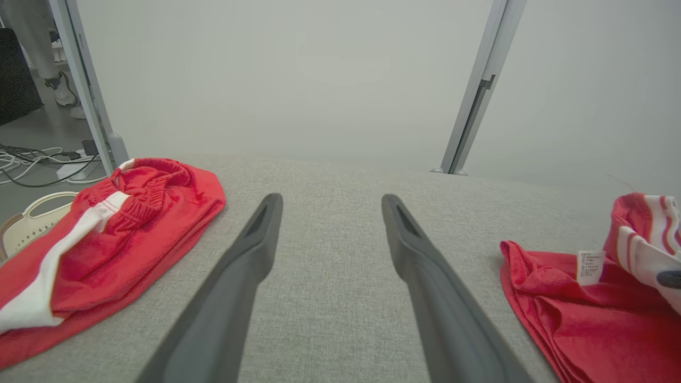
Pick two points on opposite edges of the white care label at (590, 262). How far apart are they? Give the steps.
Physical size ≈ 2.9 cm
Edge pixels: (590, 284), (591, 251)
Size in the image = √((591 − 590)² + (284 − 251)²) = 33 px
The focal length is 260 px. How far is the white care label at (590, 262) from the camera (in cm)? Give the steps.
Distance = focal length × physical size ÷ size in the image = 260 × 2.9 ÷ 33 = 22.8 cm
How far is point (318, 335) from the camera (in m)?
0.19
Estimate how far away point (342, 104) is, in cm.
67.5
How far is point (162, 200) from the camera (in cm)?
26.0
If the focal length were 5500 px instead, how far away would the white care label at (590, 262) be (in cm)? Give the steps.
Distance = focal length × physical size ÷ size in the image = 5500 × 2.9 ÷ 33 = 483.3 cm
